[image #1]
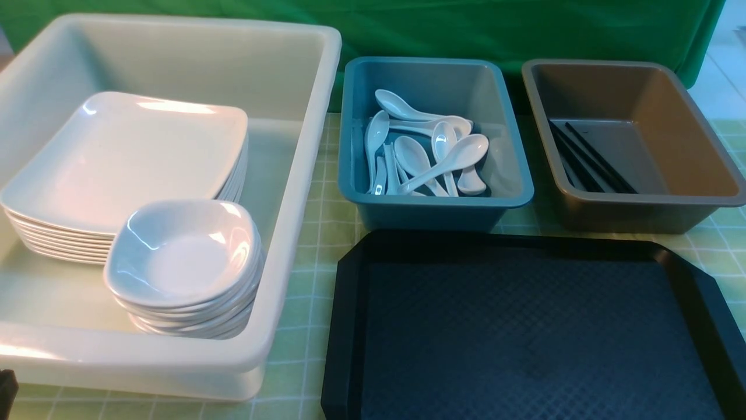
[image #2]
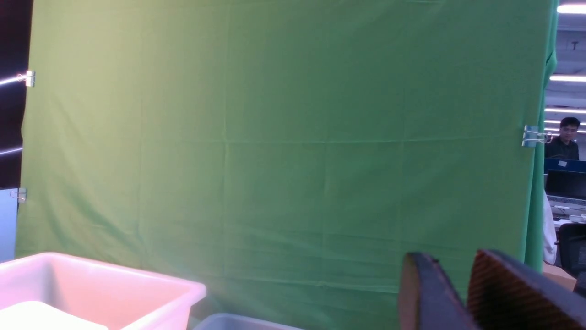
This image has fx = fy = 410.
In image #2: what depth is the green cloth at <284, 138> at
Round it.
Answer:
72 cm
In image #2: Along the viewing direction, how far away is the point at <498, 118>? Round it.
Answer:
61 cm
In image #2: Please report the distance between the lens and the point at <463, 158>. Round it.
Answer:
63 cm
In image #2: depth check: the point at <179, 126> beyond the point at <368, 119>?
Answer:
yep
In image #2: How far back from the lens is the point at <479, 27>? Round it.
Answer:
61 cm
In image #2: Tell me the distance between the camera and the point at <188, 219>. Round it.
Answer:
79 cm
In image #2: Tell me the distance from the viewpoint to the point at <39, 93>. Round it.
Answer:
89 cm
